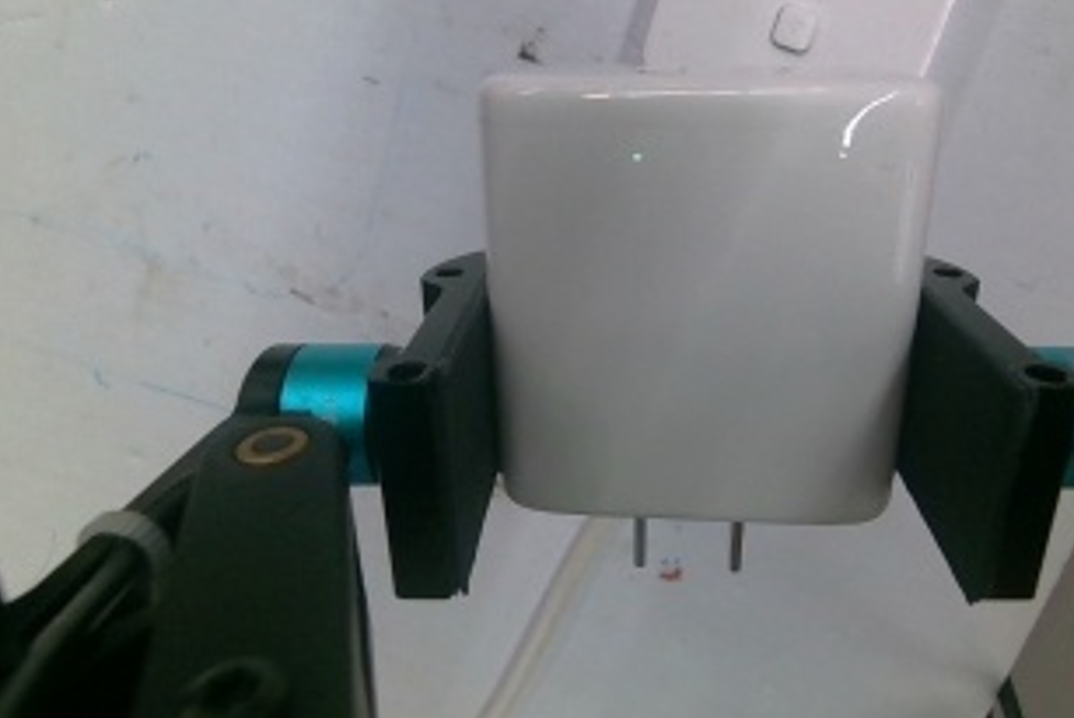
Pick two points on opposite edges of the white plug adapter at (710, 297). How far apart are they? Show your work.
Physical span ≈ 5.2 cm
Endpoints: (491, 297), (914, 297)
Apparent span = 914 - 491 = 423 px
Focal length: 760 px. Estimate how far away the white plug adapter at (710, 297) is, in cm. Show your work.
Depth = focal length * physical span / apparent span = 760 * 5.2 / 423 = 9.3 cm
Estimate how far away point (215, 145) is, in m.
0.284
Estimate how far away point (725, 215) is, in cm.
8.9
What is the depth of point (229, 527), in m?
0.059
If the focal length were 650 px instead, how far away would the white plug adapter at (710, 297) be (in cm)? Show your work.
Depth = focal length * physical span / apparent span = 650 * 5.2 / 423 = 8.0 cm
